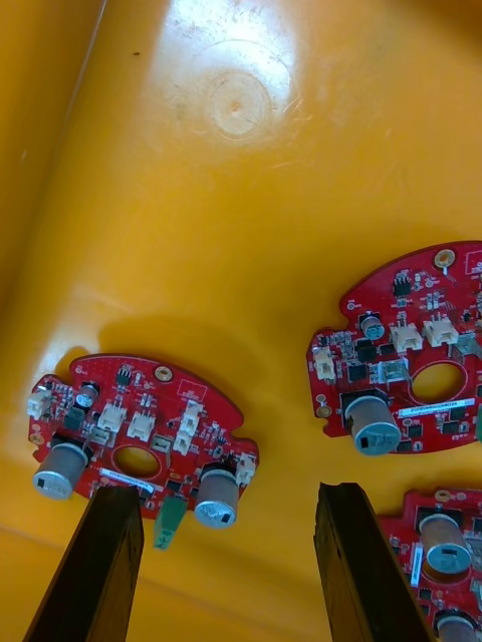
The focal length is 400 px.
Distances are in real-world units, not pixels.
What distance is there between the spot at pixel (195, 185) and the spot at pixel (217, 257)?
25 millimetres
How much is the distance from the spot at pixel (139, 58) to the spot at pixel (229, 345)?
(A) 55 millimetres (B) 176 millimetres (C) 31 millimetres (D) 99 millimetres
D
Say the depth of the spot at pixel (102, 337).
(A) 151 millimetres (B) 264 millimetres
A
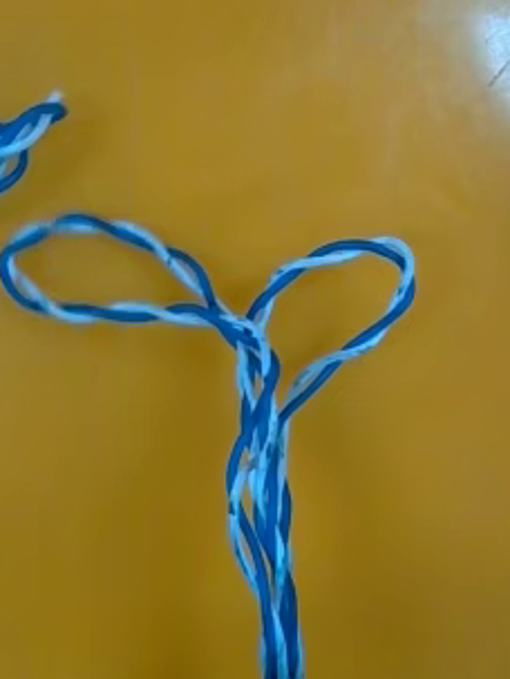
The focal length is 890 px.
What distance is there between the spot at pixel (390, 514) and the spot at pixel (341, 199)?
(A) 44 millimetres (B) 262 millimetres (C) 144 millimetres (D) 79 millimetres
A
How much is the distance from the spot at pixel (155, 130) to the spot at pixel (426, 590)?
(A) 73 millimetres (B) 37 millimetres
A
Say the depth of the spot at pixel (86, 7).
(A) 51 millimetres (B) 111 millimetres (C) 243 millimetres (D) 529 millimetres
B
